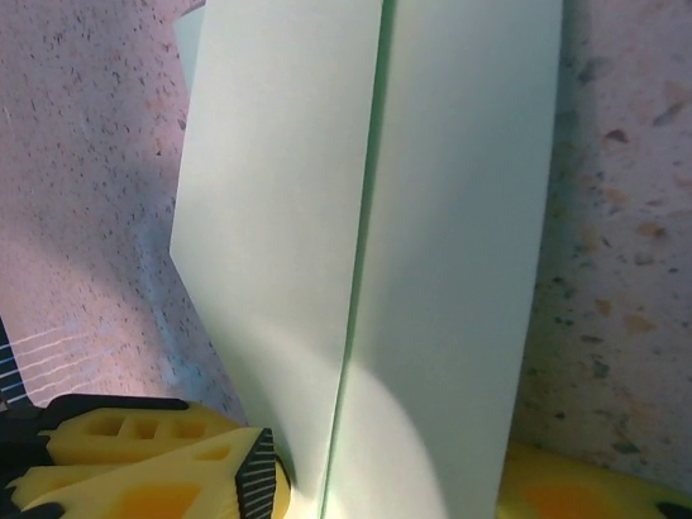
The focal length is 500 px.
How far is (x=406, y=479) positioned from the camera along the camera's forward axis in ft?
0.319

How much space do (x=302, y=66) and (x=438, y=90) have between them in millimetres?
30

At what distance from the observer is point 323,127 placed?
90 mm

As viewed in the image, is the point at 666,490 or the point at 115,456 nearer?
the point at 666,490

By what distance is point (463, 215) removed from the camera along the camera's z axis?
73mm

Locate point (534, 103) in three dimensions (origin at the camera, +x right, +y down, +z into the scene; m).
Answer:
(0.024, -0.020, 0.063)

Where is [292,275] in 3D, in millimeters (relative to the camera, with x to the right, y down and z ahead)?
(-12, 4, 110)

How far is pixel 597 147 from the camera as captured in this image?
60 millimetres

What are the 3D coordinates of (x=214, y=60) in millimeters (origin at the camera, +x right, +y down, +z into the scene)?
(-28, -43, 108)

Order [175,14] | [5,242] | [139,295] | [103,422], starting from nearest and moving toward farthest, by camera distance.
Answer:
[175,14] → [103,422] → [139,295] → [5,242]

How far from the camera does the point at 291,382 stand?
123mm

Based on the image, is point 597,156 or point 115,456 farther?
point 115,456

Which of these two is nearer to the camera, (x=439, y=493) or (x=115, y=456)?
(x=439, y=493)

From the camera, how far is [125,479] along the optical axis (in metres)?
0.069

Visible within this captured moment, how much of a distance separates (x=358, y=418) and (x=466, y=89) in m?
0.070

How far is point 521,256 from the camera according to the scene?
69mm

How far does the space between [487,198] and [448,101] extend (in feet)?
0.049

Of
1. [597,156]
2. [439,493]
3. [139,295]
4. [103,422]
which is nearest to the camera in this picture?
[597,156]

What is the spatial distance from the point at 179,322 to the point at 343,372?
9.0 cm

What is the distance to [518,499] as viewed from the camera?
63mm

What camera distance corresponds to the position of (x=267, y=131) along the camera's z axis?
10.2 centimetres

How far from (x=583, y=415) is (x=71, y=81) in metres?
0.200

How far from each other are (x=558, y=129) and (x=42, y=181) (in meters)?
0.271
